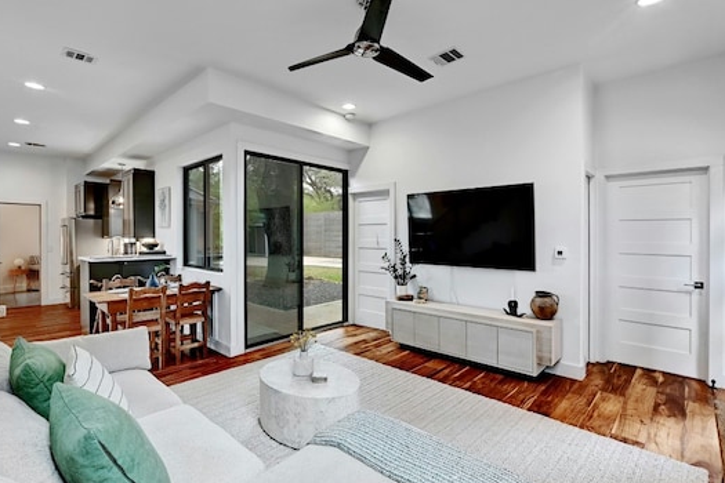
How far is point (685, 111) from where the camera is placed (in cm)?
357

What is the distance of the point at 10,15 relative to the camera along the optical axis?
2.73 metres

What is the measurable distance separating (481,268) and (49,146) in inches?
288

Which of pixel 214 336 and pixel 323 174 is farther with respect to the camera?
pixel 323 174

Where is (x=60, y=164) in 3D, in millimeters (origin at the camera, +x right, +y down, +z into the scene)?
(-5898, -1496, 7473)

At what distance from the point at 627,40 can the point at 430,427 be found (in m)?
3.40

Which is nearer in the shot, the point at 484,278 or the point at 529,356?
the point at 529,356

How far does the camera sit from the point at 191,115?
3.97 m

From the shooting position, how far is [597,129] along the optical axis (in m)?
4.03

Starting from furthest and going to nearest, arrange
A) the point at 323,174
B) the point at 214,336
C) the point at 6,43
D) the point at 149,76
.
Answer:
the point at 323,174
the point at 214,336
the point at 149,76
the point at 6,43

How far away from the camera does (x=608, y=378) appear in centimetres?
364

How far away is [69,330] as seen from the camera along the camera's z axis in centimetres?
542

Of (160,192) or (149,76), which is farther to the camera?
(160,192)

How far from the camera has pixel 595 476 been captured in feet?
7.30

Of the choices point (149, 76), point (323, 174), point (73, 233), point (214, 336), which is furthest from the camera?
point (73, 233)

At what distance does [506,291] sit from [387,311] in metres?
1.38

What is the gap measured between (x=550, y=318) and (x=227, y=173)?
12.0 feet

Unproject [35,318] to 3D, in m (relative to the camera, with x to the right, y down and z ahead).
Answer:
(-5.32, 1.24, 6.25)

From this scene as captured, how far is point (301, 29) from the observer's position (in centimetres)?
294

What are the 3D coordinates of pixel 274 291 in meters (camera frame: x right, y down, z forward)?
(-1.10, 0.62, 4.82)

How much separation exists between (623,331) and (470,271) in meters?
1.60

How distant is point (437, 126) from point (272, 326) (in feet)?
10.4

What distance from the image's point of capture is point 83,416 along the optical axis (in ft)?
3.52
